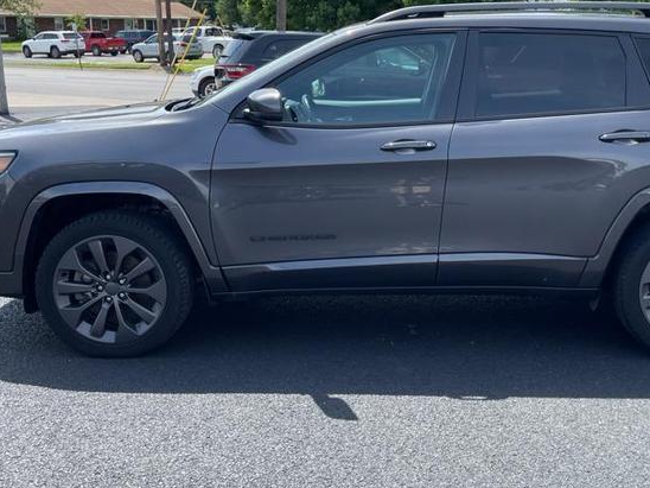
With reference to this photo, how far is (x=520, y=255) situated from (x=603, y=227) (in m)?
0.46

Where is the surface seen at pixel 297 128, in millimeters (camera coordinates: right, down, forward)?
(-143, -597, 4689)

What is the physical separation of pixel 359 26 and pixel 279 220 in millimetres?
1133

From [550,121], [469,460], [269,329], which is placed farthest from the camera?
[269,329]

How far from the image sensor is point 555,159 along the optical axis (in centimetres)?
453

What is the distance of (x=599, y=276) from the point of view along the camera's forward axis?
4699 mm

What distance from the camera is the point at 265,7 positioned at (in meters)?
43.8

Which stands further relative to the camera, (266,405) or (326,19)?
(326,19)

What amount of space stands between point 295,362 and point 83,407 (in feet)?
3.57

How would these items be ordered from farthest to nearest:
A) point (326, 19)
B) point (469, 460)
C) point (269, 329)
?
point (326, 19)
point (269, 329)
point (469, 460)

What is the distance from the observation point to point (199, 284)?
16.3 feet

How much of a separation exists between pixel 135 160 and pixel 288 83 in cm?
88

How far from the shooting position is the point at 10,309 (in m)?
5.85

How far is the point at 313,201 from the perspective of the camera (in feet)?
15.2

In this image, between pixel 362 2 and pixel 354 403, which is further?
pixel 362 2

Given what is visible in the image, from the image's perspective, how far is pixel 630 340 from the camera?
16.8 ft

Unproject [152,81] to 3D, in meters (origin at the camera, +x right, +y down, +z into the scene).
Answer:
(-6.21, -5.90, 33.14)

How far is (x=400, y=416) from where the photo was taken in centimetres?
417

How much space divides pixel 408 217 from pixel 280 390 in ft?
3.49

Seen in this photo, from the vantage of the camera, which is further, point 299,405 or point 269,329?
point 269,329

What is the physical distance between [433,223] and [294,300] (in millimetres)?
1616

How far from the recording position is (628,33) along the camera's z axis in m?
4.70

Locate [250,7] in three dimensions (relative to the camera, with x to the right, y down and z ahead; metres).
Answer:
(-3.74, -11.93, 45.58)
